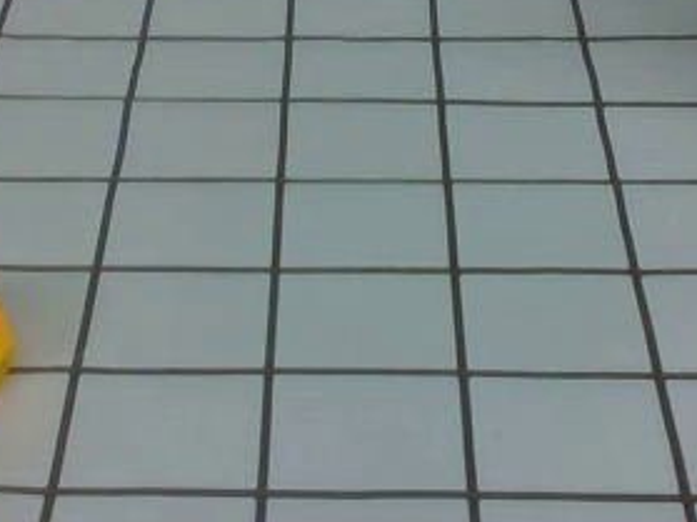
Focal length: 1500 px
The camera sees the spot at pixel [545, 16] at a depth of 0.470 m.
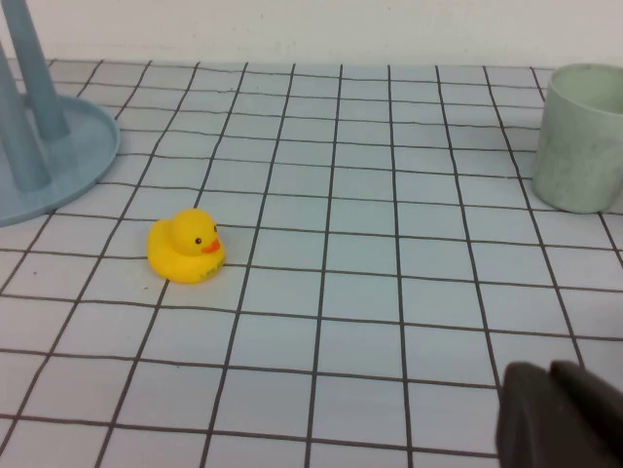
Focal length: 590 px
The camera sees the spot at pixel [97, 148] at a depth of 0.434 m.
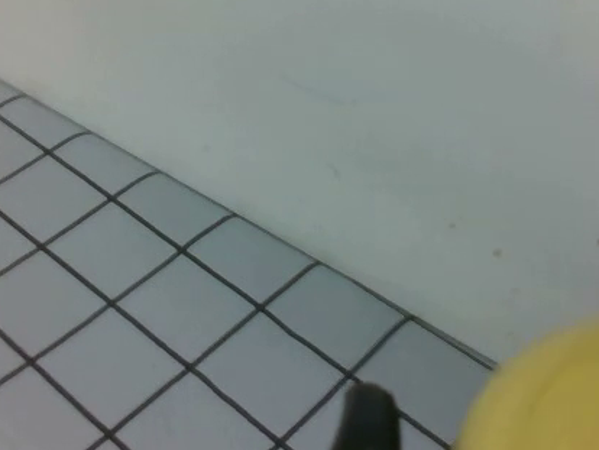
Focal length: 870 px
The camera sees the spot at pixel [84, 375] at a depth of 0.311 m.
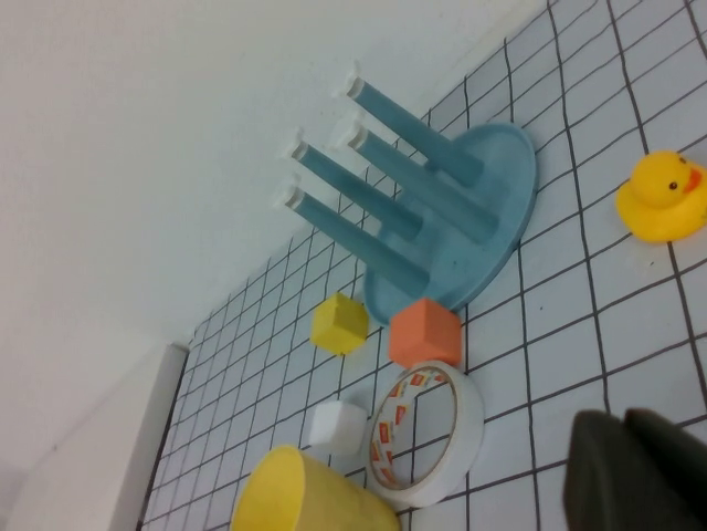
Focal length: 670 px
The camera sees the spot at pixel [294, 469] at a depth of 0.383 m.
